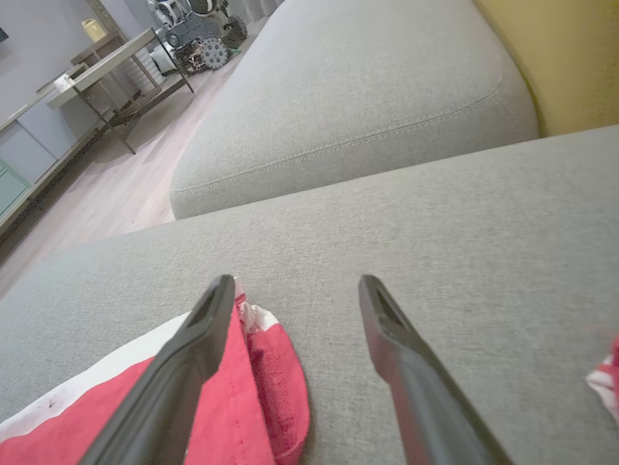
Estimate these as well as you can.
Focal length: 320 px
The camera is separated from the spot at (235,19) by 106.4 in.
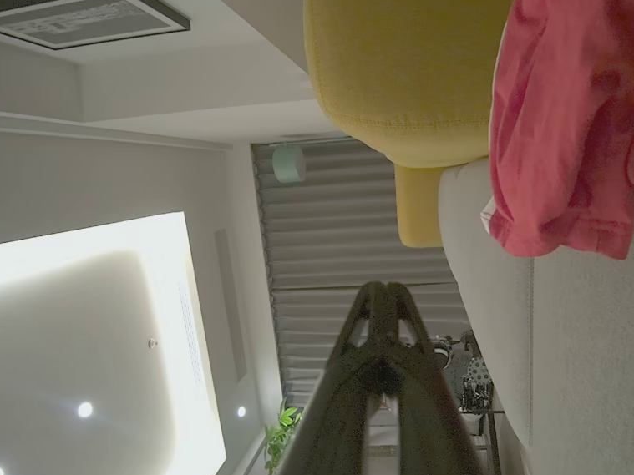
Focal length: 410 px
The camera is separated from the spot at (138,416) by 110.2 in.
